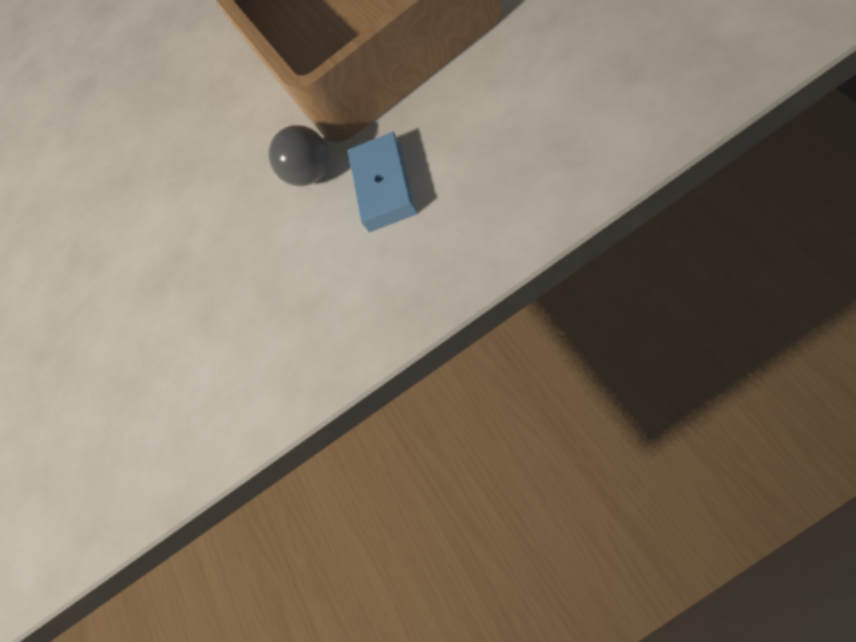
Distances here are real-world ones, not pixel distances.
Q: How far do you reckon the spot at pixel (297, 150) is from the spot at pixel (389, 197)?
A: 7 cm.
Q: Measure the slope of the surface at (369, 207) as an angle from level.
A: 0°.
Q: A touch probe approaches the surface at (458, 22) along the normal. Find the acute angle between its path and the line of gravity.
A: 90°.
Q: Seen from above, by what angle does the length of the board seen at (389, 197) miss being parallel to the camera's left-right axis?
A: 78°.
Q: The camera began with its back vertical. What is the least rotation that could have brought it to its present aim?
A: 60°.
